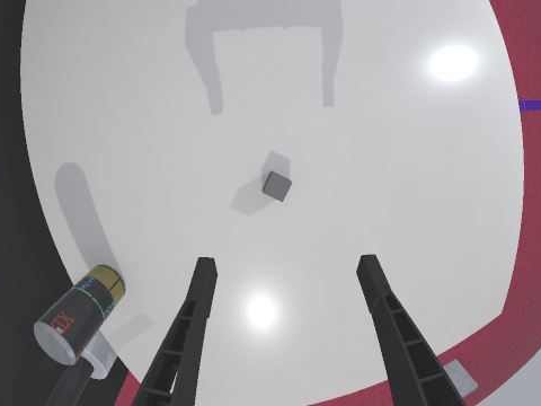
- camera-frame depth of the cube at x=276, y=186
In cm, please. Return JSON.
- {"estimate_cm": 23.1}
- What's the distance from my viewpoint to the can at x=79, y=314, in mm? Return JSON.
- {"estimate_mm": 170}
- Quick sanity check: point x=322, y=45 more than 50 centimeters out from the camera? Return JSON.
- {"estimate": false}
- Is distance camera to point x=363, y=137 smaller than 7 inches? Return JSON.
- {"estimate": false}
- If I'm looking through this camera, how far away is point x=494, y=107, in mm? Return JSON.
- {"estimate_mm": 245}
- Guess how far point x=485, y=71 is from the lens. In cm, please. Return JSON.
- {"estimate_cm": 23.1}
